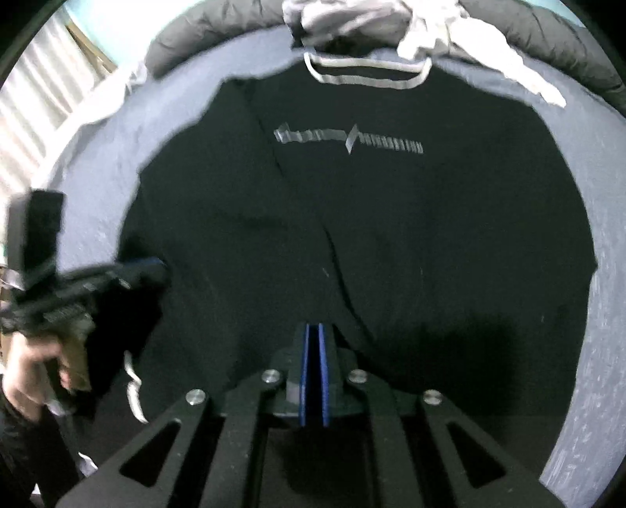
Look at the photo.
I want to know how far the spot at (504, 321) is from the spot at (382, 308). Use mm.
77 mm.
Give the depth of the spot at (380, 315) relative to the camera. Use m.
0.128 m.
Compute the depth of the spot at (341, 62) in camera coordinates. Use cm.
24.2 cm.
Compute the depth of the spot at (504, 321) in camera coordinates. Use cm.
10.5 cm.
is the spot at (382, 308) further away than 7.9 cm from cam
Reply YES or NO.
YES.
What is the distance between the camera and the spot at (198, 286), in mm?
160 mm.
